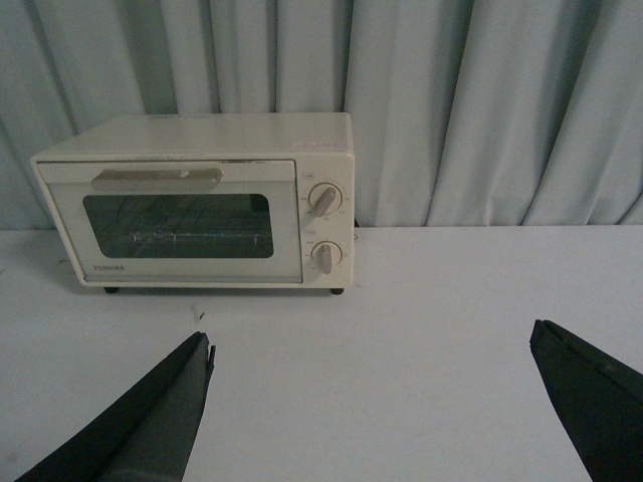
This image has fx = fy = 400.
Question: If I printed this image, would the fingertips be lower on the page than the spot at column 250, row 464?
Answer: No.

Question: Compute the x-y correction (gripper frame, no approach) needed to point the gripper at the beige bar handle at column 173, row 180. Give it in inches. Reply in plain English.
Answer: Shift 5.8 inches left and 2.5 inches down.

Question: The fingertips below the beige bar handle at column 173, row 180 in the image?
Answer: Yes.

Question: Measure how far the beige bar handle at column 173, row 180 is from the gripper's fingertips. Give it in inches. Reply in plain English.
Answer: Close to 12.7 inches.

